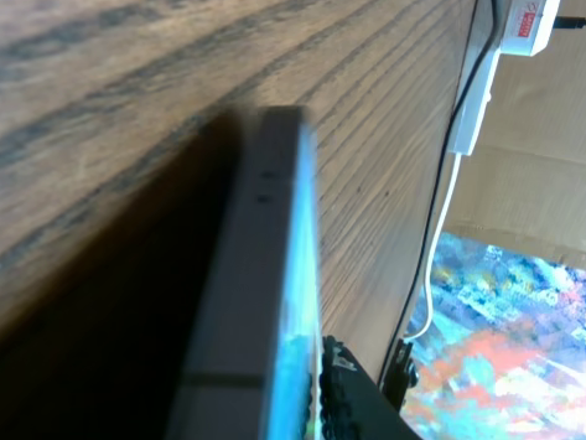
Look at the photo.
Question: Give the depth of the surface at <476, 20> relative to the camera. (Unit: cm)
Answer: 32.8 cm

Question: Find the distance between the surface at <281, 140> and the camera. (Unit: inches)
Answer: 2.6 in

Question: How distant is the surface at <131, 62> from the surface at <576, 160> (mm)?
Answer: 856 mm

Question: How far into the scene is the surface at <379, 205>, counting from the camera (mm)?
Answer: 187 mm

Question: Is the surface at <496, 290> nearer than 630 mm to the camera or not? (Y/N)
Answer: N

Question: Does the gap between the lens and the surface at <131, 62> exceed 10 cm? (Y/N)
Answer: N

